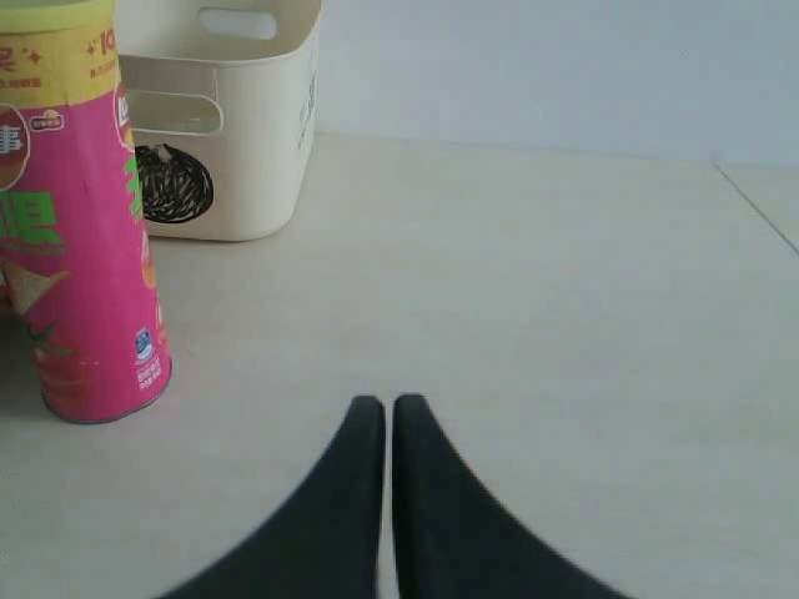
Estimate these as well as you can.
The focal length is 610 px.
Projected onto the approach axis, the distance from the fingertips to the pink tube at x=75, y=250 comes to fifteen centimetres.
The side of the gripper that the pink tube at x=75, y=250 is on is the left.
